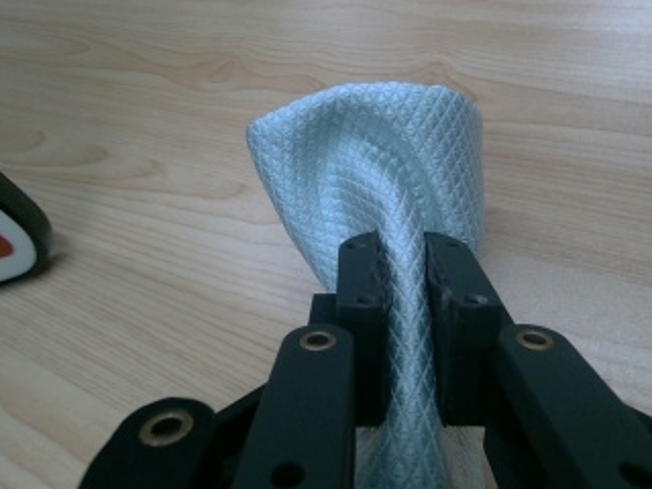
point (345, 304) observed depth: 8 cm
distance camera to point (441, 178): 10 cm
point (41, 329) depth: 19 cm
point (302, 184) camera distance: 11 cm
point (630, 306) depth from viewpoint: 12 cm
